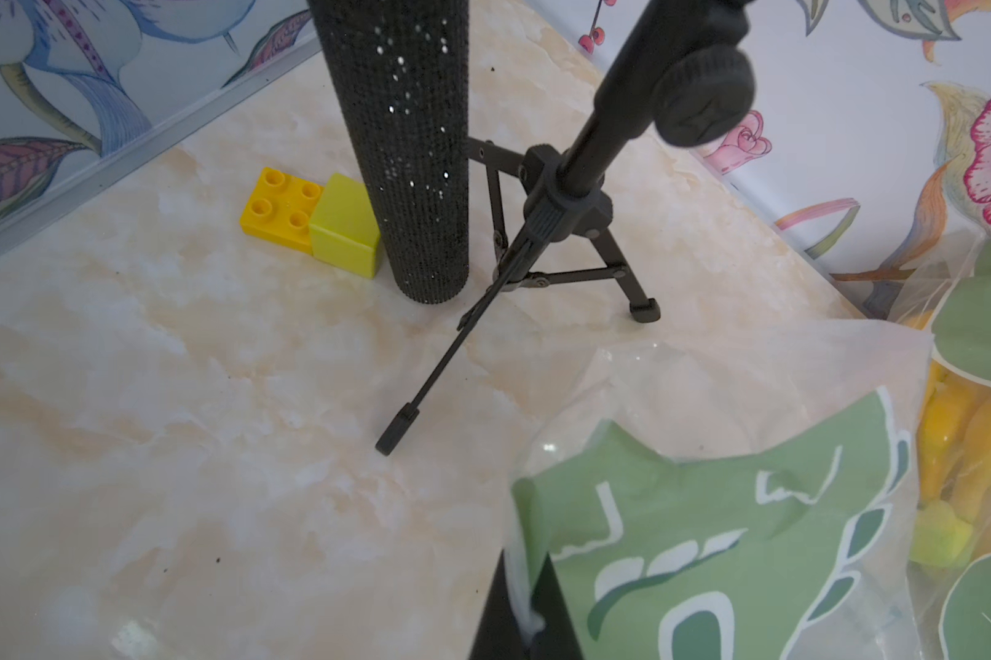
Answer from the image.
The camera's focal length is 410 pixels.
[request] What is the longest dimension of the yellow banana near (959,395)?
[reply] It's about 6.5 centimetres long.
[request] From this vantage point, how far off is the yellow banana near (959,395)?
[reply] About 25.5 centimetres.
